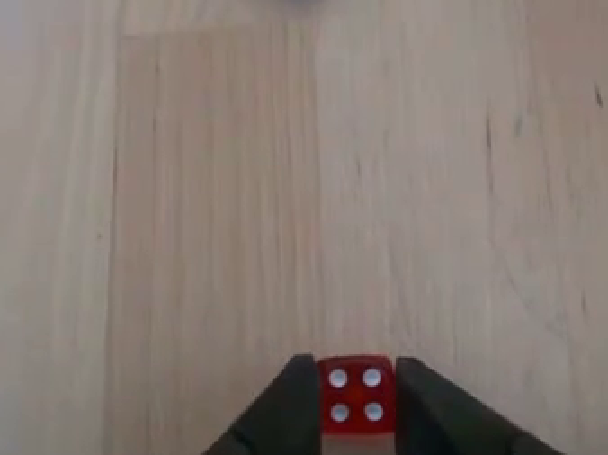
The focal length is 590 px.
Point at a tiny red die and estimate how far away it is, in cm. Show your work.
Pixel: (358, 396)
Edges: (356, 356), (356, 434)
Size in the image = 434 − 356 = 78 px
Actual size ≈ 1.4 cm
Distance from the camera = focal length × actual size ÷ size in the image = 590 × 1.4 ÷ 78 = 10.6 cm
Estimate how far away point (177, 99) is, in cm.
13.2
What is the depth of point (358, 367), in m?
0.11
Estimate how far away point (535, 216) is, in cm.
11.8
